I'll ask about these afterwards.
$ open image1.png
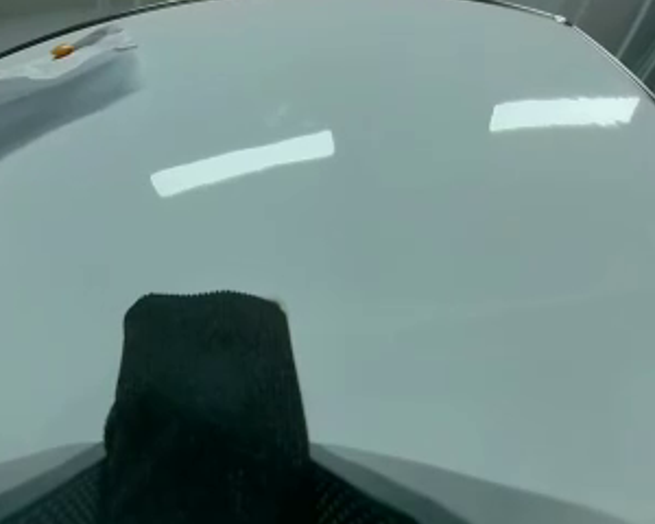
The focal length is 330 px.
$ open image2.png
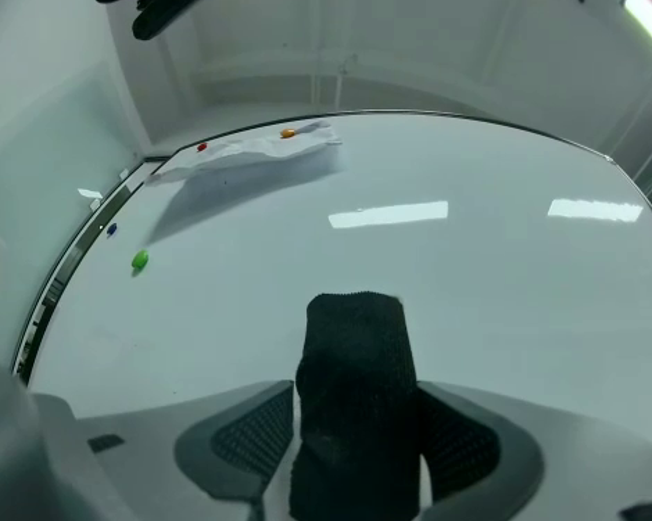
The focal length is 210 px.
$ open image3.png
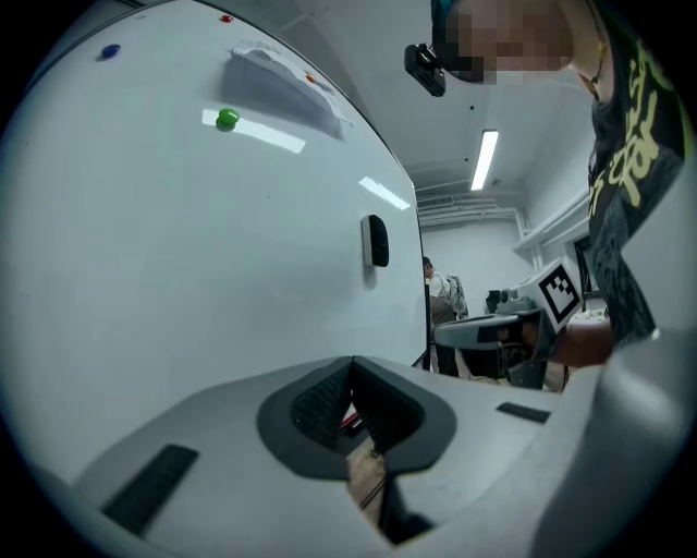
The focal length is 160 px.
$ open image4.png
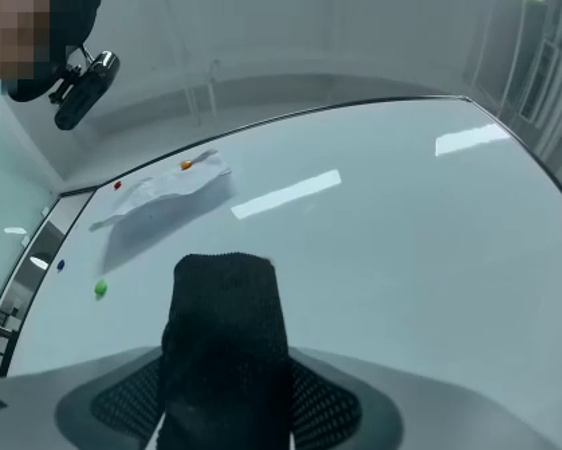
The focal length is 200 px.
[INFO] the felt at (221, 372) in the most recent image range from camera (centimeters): 7.4
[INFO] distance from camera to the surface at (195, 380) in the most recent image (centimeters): 6.9
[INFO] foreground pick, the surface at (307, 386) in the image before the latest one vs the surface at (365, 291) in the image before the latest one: surface at (307, 386) in the image before the latest one
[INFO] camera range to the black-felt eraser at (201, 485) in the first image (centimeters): 7.6
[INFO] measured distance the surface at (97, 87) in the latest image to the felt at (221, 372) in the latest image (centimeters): 27.5
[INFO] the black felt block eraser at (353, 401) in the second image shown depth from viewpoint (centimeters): 8.2
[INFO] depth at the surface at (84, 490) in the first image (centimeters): 6.2
